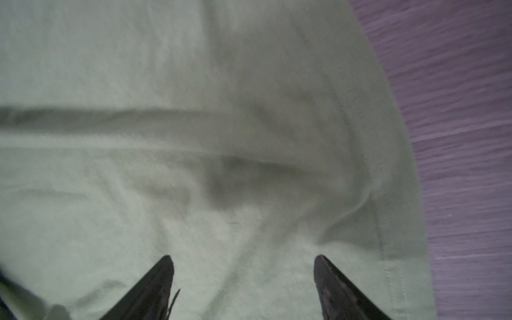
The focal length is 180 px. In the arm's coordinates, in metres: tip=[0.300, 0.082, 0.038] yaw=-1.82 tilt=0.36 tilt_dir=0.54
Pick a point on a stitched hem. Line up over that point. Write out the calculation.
Stitched hem: at (376, 124)
Spot straight below the gripper: (254, 236)
Offset right in the image ≈ 0.062 m
Offset up in the image ≈ 0.066 m
Image right, in the arm's axes = (cos(yaw), sin(yaw)) = (cos(-1.82), sin(-1.82)) = (-0.247, -0.969)
Image up, in the arm's axes = (-sin(yaw), cos(yaw)) = (0.969, -0.247)
Move = offset right · image right + offset up · image up = 0.062 · (-0.247, -0.969) + 0.066 · (0.969, -0.247) = (0.049, -0.076) m
New position = tip + move = (0.300, 0.082) + (0.049, -0.076) = (0.349, 0.006) m
Distance to move = √(0.049² + (-0.076)²) = 0.090 m
Lined up before moving (within 0.02 m)? 0.090 ≥ 0.02, so no
